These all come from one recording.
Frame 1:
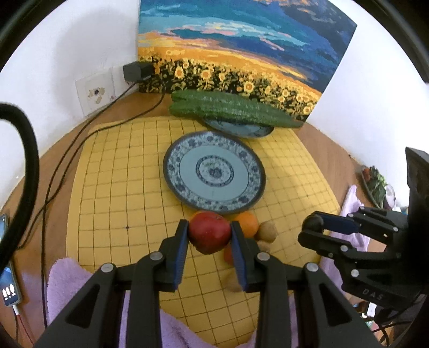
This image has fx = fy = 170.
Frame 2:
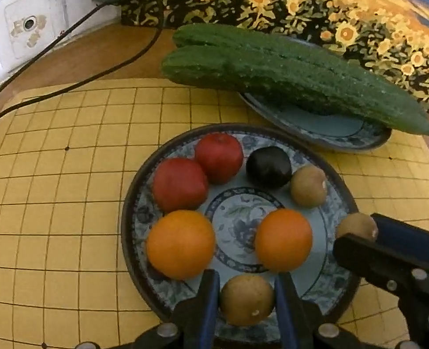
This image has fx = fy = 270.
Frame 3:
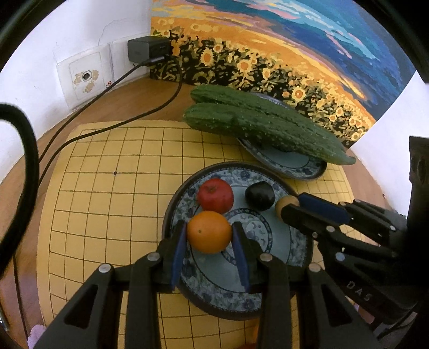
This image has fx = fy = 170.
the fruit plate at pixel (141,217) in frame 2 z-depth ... 14.8 cm
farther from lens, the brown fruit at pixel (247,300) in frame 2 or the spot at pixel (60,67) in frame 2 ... the spot at pixel (60,67) in frame 2
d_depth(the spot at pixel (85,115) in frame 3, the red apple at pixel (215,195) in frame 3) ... 5.9 cm
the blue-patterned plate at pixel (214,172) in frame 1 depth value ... 23.7 cm
